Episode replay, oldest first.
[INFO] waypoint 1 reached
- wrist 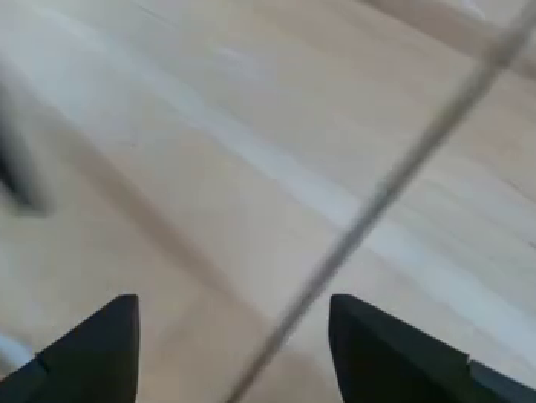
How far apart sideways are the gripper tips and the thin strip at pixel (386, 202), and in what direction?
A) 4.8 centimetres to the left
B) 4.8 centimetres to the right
B
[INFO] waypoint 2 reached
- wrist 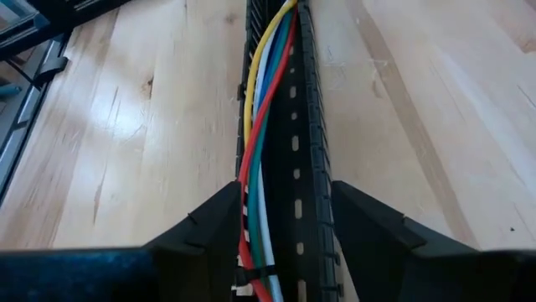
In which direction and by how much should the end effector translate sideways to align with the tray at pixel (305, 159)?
1.7 centimetres to the right
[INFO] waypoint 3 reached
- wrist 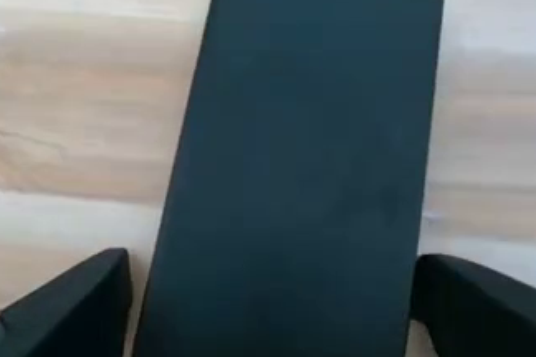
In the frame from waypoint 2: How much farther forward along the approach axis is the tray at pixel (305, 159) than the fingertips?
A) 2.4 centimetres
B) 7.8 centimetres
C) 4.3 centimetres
B
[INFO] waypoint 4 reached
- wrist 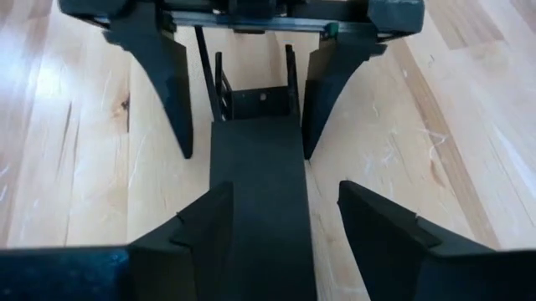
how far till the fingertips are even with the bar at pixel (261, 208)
1.9 centimetres
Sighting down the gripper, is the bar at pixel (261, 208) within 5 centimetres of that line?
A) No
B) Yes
B
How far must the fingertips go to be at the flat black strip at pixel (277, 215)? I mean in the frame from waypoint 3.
1.6 centimetres
